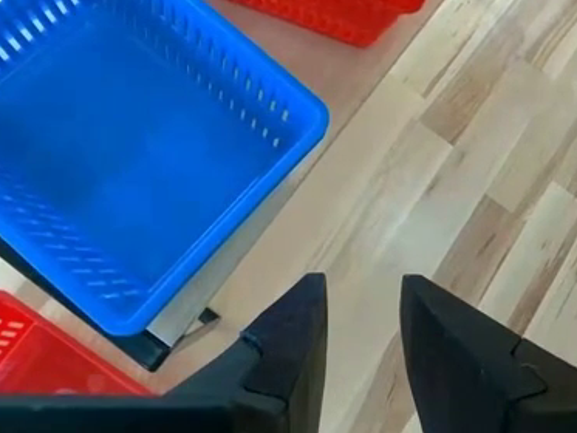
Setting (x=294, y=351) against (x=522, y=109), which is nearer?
(x=294, y=351)

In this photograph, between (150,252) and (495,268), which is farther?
(495,268)

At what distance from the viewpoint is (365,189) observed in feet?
1.348

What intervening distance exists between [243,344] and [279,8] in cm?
22.8

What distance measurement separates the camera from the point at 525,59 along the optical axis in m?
0.455

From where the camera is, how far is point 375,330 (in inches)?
15.16

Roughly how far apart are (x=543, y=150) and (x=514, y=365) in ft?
1.404

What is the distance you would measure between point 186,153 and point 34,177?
0.068 meters

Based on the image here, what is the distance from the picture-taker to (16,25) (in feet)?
0.765

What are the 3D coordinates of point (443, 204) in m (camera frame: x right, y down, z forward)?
(0.131, -0.010, 0.414)

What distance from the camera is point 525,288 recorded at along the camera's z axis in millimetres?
403

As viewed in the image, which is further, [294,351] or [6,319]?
[6,319]

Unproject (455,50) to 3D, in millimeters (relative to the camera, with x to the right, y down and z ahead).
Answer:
(155, -154, 450)

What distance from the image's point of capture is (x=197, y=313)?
239mm

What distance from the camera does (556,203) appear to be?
0.423 metres

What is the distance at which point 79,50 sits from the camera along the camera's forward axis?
0.822 ft

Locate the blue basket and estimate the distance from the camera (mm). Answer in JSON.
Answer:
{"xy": [76, 130], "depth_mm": 243}
